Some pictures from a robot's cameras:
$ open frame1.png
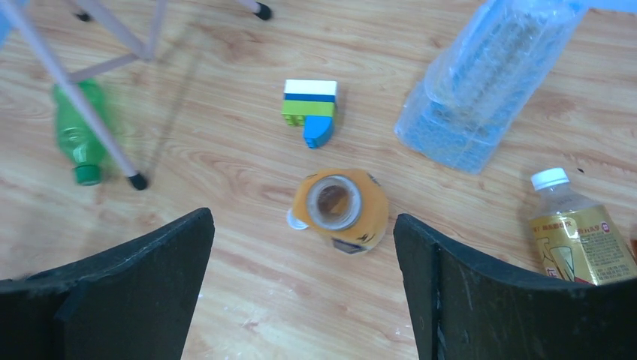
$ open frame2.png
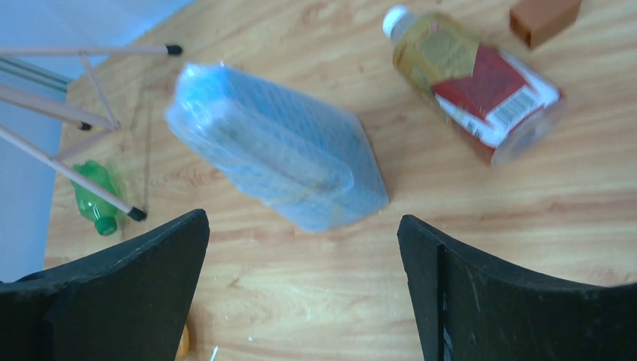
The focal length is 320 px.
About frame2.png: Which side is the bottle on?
right
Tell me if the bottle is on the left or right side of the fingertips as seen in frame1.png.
right
